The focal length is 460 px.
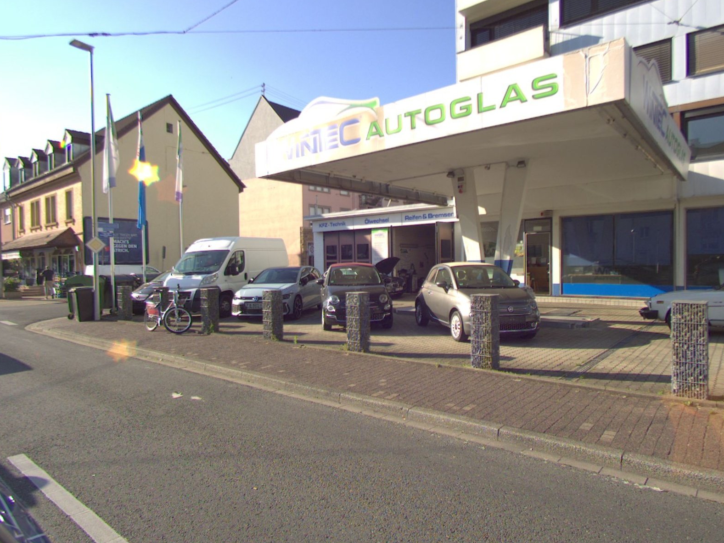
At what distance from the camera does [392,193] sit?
15.4 meters

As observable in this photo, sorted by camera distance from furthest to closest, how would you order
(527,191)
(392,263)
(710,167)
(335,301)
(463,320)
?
(392,263), (710,167), (527,191), (335,301), (463,320)

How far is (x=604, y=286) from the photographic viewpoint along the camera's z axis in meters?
15.5

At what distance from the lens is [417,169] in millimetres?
12422

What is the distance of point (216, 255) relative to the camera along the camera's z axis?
49.6 ft

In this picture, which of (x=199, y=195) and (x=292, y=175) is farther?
(x=199, y=195)

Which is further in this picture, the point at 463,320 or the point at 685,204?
the point at 685,204

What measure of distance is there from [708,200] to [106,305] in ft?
66.5

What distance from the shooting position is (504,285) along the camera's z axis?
29.3 ft

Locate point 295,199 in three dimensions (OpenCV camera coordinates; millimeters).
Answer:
(-5978, -6351, 41410)

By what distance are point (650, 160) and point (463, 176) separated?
4770mm

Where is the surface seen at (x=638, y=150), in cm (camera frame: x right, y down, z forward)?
(654, -278, 1082)

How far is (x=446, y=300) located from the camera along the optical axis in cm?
917

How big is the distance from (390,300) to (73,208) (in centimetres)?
2604

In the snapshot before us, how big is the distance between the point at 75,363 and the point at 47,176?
27.1 m

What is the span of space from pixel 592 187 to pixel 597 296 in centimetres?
358

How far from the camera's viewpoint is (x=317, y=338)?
9.62 meters

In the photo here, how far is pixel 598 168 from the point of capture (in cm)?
1265

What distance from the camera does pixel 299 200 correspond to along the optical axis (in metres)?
41.2

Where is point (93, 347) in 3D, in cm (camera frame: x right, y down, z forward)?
(-592, 163, 1010)

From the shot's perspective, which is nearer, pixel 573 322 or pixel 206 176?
pixel 573 322

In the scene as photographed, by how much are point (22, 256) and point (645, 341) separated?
4175 cm

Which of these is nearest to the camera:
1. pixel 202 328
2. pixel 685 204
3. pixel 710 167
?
pixel 202 328
